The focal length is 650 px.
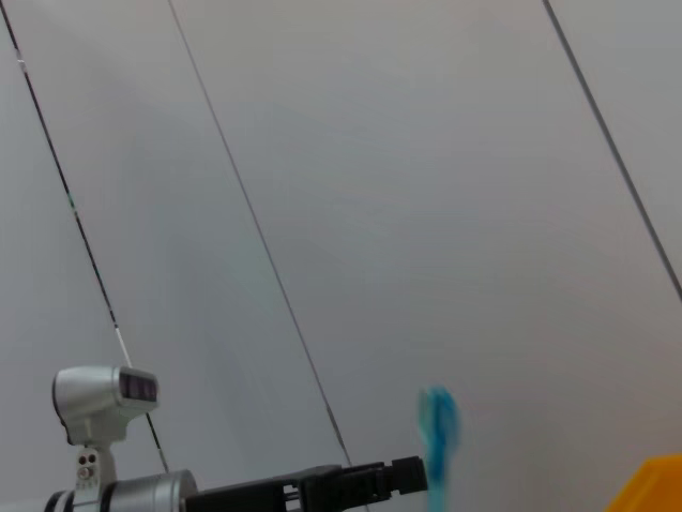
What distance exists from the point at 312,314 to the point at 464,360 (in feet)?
0.647

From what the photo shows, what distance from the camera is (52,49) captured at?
3.274ft

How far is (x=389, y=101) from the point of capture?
1.981 feet

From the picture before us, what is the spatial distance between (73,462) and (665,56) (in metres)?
0.879

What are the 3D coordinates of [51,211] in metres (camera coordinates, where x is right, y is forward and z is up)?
(-0.447, 1.017, 0.069)

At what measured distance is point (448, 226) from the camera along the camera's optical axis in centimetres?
58.4

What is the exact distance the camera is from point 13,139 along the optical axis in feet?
3.326

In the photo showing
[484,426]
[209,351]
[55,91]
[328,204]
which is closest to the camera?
[484,426]

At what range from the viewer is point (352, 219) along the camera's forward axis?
25.94 inches

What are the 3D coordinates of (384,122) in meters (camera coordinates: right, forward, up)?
(0.041, 0.611, 0.126)

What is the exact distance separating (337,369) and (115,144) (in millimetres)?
481

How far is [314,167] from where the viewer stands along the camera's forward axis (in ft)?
2.243

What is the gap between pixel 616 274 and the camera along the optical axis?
19.44 inches

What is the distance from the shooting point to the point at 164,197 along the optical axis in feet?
2.892

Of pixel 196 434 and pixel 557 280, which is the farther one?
pixel 196 434

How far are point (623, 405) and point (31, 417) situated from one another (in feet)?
2.534

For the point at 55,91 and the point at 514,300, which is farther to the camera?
the point at 55,91
